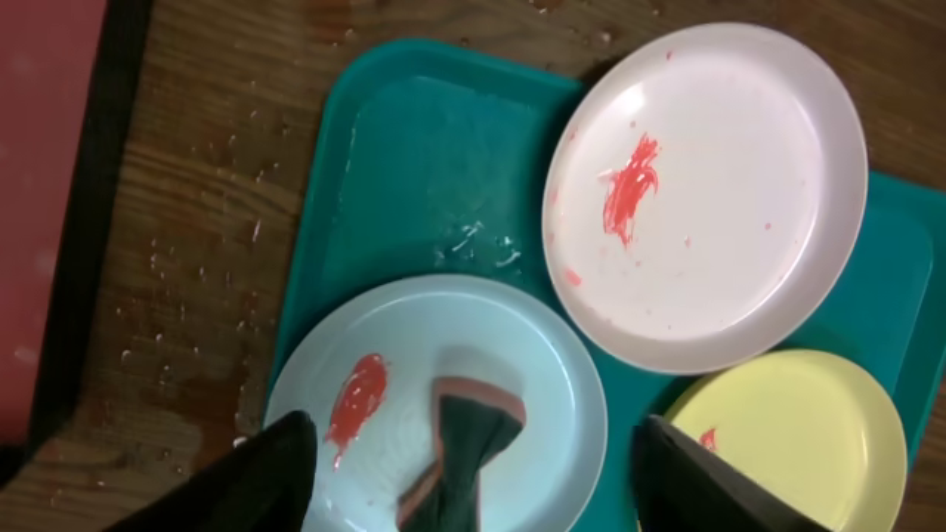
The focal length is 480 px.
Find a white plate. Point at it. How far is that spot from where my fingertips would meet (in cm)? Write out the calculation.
Where the fingertips would meet: pixel (469, 437), depth ≈ 9.5 cm
White plate: pixel (691, 280), depth ≈ 28.7 cm
Forward = object depth − fingertip depth = 28.7 − 9.5 = 19.2 cm
Right of the fingertips ≈ 13.0 cm
Down from the fingertips ≈ -2.6 cm
Straight-line distance = √(forward² + right² + down²) = √(19.2² + 13.0² + (-2.6)²) = 23.3 cm
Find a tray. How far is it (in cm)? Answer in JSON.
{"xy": [445, 117], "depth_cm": 25.6}
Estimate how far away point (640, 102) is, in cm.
25.1
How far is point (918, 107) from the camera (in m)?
0.304
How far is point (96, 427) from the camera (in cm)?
25.0
